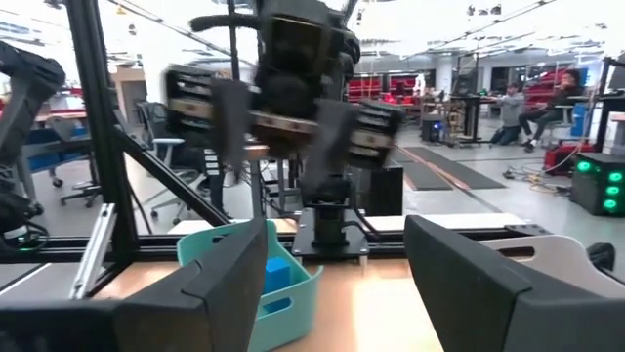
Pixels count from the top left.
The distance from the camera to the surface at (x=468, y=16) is 4.7 m.
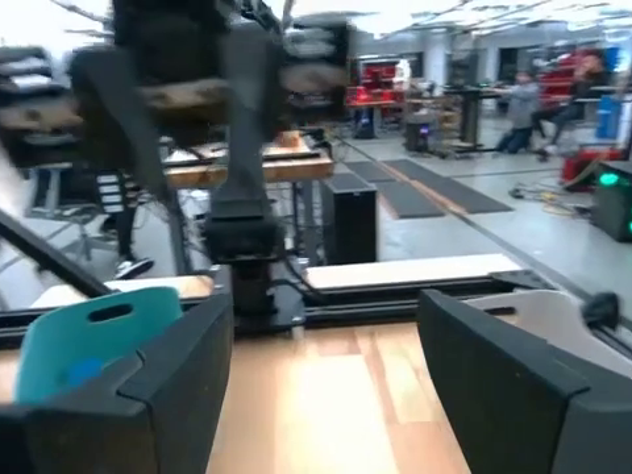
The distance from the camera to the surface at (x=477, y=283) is 0.6 m.
